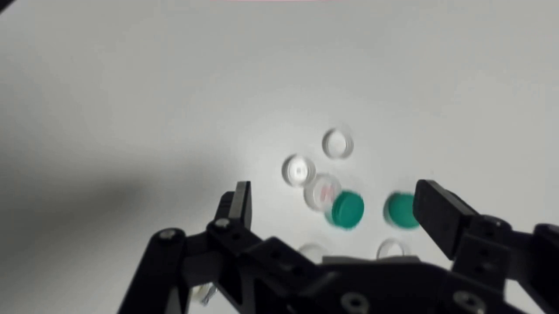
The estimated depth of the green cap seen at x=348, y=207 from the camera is 313 mm.
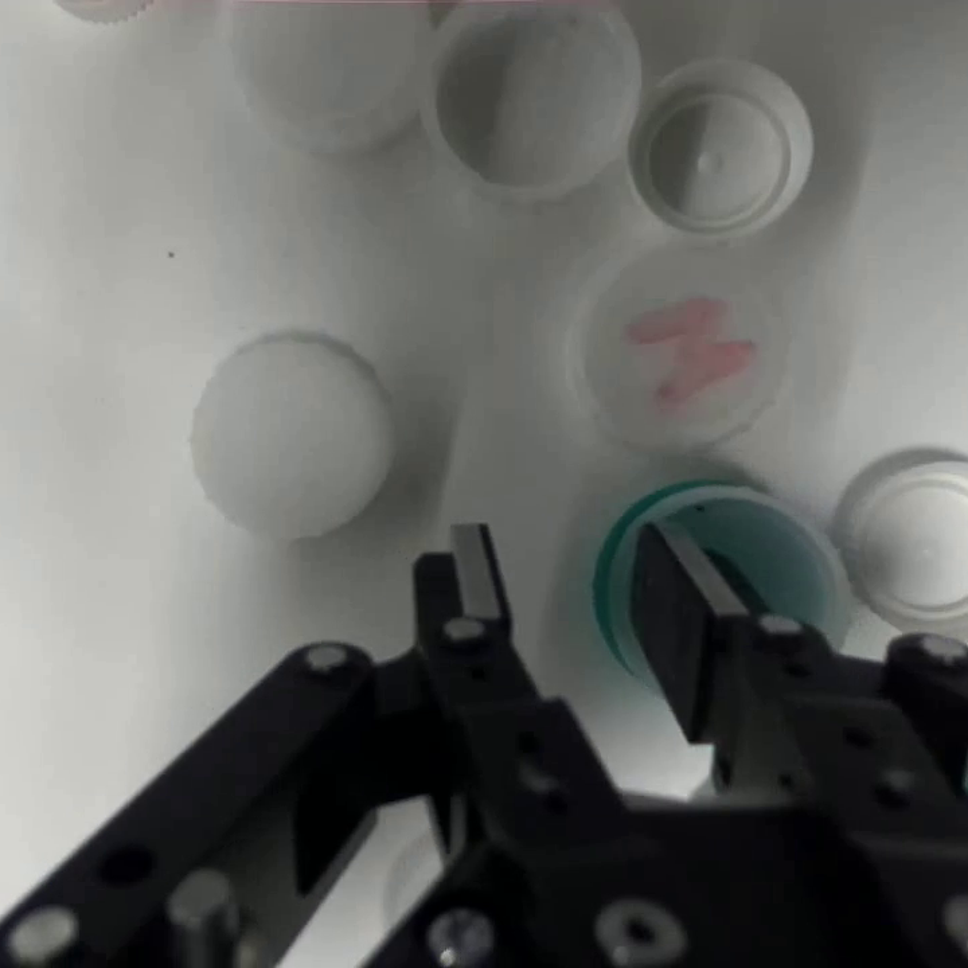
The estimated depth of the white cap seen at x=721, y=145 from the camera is 173 mm.
